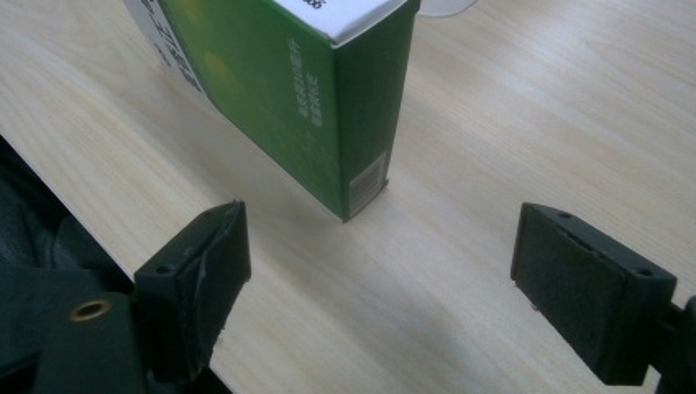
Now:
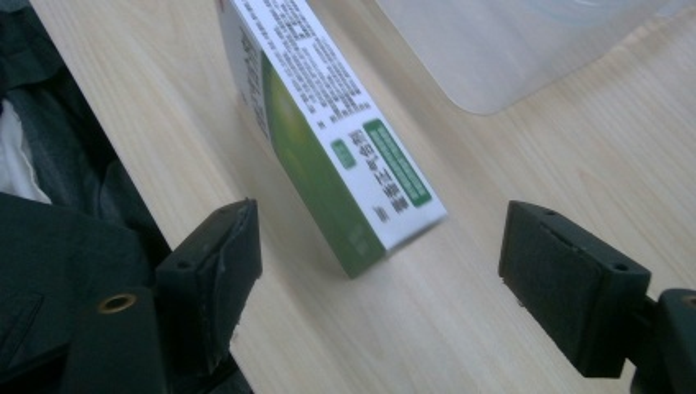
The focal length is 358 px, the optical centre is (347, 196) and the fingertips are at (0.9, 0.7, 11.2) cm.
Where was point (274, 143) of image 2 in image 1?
[212, 97]
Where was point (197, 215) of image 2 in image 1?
[132, 199]
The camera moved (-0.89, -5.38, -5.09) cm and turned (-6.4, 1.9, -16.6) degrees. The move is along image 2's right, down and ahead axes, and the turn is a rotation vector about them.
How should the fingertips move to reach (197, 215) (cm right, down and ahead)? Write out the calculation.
In image 1: (132, 199)
Lens distortion: small
Without the rotation = (132, 199) rotated by (6.4, -1.9, 16.6) degrees = (127, 93)
Shift in y = 93 - 215 = -122 px
Pixels from centre = 93 - 196 = -103 px
Depth = (focal length · move down - pixels from centre · move ahead) / shift = (358 · (-5.38) - (-103) · (-5.09)) / (-122) = (-1926.04 - 524.27) / (-122) = -2450.31 / (-122) = 20.1 cm
Right of the camera = (x - centre x) · depth / focal length = (197 - 347) · 20.1 / 358 = -8.4 cm
Down from the camera = (y - centre y) · depth / focal length = (215 - 196) · 20.1 / 358 = 1.1 cm
From the fingertips = (right, down, depth) - fingertips = (-8.4, 1.1, 20.1) - (0.9, 0.7, 11.2) = (-9.3, 0.4, 8.9) cm
If I closed now, would that point be between the fingertips? no
